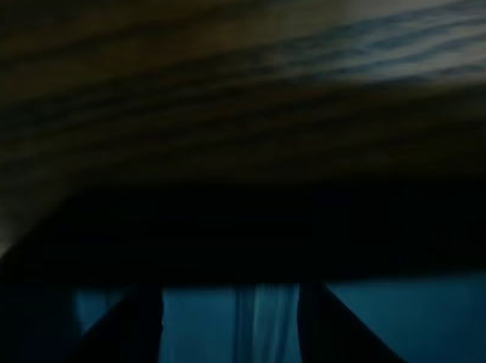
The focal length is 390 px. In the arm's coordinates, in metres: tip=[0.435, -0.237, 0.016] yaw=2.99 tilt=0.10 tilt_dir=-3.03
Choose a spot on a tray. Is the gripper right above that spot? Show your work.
Tray: pixel (210, 219)
Going straight down, the gripper lands at: (223, 245)
Offset right in the picture ≈ -0.004 m
Offset up in the picture ≈ 0.019 m
Picture right, in the arm's axes = (cos(yaw), sin(yaw)) = (cos(2.99), sin(2.99)) = (-0.989, 0.151)
Picture up, in the arm's axes = (-sin(yaw), cos(yaw)) = (-0.151, -0.989)
Move = offset right * picture right + offset up * picture up = -0.004 * (-0.989, 0.151) + 0.019 * (-0.151, -0.989) = (0.001, -0.019) m
Goal = tip + move = (0.435, -0.237) + (0.001, -0.019) = (0.436, -0.256) m
Length of the move = sqrt(0.001^2 + (-0.019)^2) = 0.019 m
Lined up (within 0.02 m)? 0.019 < 0.02, so yes
